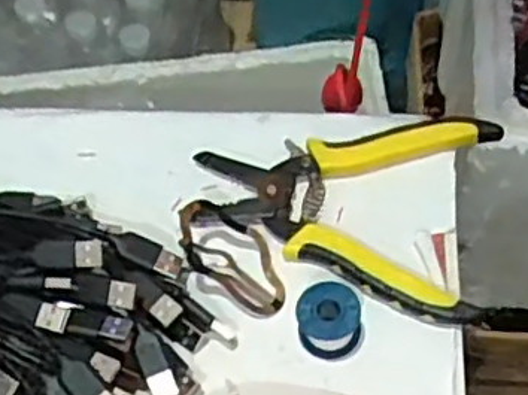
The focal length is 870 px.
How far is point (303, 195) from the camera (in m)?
0.442
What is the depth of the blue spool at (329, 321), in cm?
41.9
